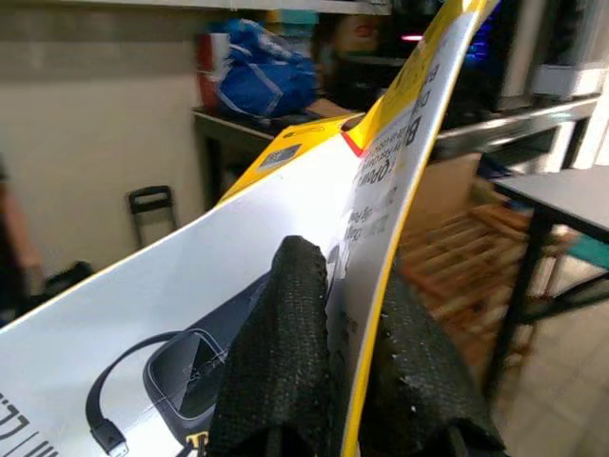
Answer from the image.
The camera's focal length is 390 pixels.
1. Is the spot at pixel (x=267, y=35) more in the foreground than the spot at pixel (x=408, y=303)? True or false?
False.
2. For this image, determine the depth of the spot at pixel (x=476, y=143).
97.2 centimeters.
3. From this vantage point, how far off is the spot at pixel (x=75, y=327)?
9.7 centimeters.
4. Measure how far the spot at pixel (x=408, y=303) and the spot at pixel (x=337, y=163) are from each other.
7.2 centimeters.
